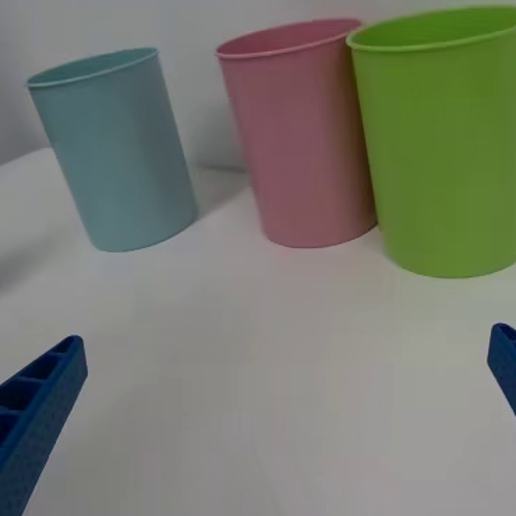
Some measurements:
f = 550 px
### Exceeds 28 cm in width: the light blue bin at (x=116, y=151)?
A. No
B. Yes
A. No

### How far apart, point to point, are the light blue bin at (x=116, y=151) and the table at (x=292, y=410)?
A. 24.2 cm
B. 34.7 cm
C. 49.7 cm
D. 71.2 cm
B. 34.7 cm

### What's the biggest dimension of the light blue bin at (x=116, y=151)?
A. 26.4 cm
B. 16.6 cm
A. 26.4 cm

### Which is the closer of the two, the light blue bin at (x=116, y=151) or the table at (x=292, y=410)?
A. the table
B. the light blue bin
A. the table

